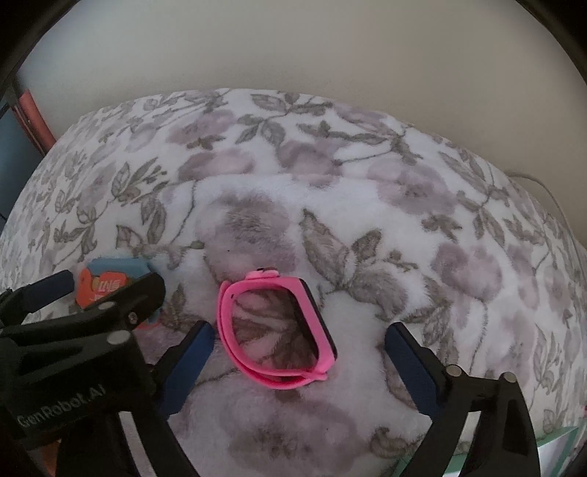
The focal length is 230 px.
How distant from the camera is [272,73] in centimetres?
21.1

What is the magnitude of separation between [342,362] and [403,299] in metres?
0.048

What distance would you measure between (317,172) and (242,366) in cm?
13.5

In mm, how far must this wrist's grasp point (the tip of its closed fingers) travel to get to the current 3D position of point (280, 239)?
49

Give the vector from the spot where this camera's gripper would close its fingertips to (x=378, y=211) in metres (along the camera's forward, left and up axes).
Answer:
(0.012, -0.052, 0.068)

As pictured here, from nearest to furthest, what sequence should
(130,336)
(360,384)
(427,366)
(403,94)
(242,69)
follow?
(130,336) → (427,366) → (360,384) → (403,94) → (242,69)

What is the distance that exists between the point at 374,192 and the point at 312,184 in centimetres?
4.4

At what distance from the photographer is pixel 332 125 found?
0.180m

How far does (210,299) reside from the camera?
119mm

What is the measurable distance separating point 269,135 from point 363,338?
17.4cm

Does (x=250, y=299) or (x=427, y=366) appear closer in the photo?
(x=427, y=366)

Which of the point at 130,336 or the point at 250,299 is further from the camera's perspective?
the point at 250,299

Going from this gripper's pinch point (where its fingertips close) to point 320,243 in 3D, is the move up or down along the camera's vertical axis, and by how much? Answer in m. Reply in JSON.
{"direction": "up", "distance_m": 0.045}

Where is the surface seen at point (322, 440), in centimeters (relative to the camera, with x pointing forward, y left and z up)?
(8.9, -1.3, -9.4)

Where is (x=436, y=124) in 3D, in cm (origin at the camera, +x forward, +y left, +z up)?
(19.3, -16.3, 15.8)

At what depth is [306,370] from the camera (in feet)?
0.308

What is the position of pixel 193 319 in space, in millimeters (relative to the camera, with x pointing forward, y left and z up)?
(115, 59, -34)

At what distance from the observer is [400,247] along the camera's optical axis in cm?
13.1

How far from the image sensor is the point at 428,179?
0.155m

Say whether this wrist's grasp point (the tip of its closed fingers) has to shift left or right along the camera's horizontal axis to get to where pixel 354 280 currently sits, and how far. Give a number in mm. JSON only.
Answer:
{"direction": "right", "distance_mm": 30}

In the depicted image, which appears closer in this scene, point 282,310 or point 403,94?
point 282,310

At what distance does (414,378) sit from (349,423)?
45 mm

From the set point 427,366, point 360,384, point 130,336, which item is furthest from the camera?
point 360,384

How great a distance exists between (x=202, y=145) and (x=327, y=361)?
198 mm

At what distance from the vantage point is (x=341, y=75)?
0.625ft

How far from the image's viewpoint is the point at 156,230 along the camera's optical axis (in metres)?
0.139

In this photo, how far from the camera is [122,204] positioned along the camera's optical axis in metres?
0.150
